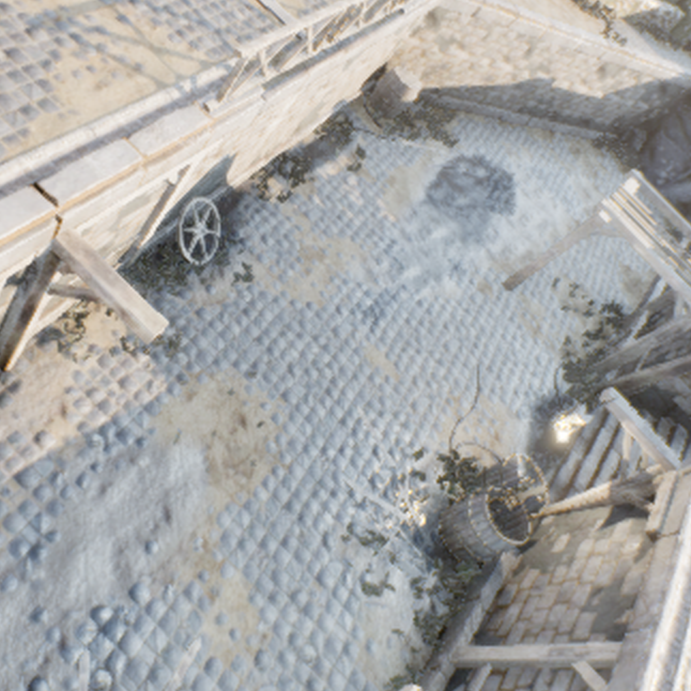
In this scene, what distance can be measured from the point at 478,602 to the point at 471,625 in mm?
406

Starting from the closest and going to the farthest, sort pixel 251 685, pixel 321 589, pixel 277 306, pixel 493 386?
pixel 251 685, pixel 321 589, pixel 277 306, pixel 493 386

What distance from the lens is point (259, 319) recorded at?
39.6 ft

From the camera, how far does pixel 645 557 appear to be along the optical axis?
1055cm

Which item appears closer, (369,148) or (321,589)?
(321,589)

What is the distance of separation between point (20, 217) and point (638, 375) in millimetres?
13841

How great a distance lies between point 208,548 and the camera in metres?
9.55

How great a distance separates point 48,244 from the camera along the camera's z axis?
6.79 m

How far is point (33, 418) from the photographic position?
349 inches

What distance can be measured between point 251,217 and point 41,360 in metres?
5.40

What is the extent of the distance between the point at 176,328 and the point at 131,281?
108cm

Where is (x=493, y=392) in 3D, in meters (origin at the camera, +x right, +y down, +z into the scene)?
(2.93, 0.87, 14.90)

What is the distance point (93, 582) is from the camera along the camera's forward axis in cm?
843

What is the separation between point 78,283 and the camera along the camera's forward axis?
9.57m

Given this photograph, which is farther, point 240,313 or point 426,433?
point 426,433

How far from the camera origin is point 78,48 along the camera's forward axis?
313 inches

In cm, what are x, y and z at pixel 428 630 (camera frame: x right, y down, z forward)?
(112, 410, 1100)

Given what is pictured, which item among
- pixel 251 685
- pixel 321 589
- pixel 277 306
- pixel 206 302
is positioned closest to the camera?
pixel 251 685

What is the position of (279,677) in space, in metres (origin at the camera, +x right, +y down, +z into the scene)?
(-0.93, 4.17, 9.35)

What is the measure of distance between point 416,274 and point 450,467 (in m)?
4.51

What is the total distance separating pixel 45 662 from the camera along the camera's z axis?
7771mm

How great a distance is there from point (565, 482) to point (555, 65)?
42.8 ft

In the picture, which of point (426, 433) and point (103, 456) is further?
point (426, 433)
